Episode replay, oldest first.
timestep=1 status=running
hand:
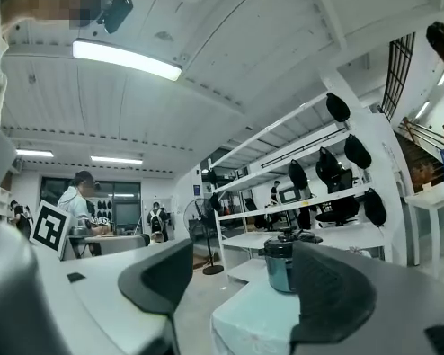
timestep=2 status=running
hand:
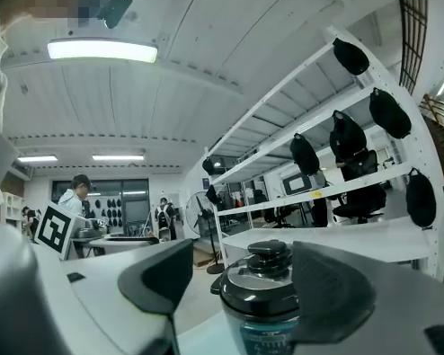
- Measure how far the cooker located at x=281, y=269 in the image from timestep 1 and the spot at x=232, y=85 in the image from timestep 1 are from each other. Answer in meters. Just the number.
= 2.3
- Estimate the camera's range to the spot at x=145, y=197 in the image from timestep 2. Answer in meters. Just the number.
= 4.5
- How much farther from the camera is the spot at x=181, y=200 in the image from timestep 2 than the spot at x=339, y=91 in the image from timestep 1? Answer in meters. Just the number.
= 3.7
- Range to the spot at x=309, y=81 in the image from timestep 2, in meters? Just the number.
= 0.8
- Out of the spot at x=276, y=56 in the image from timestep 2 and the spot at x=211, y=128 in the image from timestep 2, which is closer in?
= spot at x=276, y=56 in the image from timestep 2
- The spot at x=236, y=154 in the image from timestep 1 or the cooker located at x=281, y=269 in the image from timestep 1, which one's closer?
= cooker located at x=281, y=269 in the image from timestep 1
